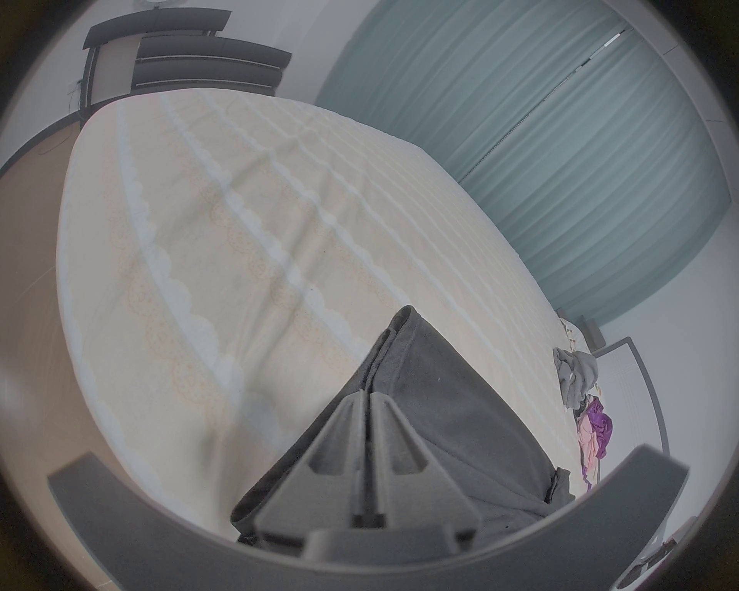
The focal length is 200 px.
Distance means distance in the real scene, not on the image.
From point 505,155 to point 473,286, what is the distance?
4.631 feet

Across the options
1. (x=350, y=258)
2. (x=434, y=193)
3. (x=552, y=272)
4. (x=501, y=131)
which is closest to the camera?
(x=350, y=258)

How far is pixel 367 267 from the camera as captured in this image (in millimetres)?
193

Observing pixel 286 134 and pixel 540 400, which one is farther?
pixel 540 400

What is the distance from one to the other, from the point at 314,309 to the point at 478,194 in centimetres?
160.4

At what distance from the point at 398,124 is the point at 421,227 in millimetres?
1592

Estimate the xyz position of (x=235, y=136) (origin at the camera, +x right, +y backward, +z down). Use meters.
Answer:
(-0.169, -0.180, -0.201)

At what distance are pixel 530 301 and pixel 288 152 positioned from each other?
82.9 centimetres

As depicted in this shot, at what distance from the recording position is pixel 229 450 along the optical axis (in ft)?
0.229

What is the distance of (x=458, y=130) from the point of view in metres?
1.105

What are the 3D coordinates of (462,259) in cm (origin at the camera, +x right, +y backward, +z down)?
(17.7, -35.4, -6.8)

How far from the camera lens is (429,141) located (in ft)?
4.102

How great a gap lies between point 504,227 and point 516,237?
0.121 m

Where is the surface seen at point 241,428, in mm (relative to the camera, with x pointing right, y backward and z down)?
(-64, -79, 67)

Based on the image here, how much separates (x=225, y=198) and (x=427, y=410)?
0.775 feet

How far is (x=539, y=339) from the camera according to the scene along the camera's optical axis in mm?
454

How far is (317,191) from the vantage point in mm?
208

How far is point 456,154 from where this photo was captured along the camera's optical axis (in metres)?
1.204

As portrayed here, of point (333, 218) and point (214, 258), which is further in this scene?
point (333, 218)

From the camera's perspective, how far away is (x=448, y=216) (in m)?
0.452

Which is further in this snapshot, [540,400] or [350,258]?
[540,400]

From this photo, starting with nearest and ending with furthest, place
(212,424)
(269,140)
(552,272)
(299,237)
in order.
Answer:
(212,424), (299,237), (269,140), (552,272)

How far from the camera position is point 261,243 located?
0.139 m
